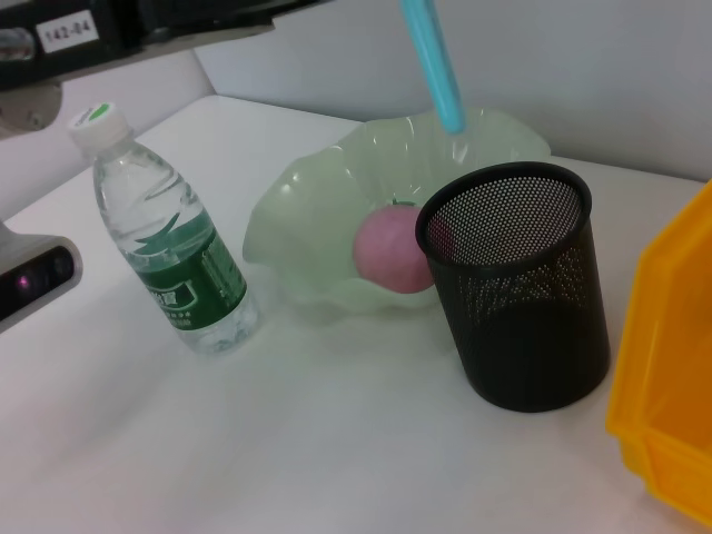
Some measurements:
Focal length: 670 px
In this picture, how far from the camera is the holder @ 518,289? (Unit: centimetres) 30.1 cm
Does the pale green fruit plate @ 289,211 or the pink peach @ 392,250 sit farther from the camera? the pale green fruit plate
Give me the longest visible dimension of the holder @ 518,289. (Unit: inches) 5.1 in
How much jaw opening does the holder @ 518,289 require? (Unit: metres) 0.075 m
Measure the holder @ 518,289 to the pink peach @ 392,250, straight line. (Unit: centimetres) 12.9 cm
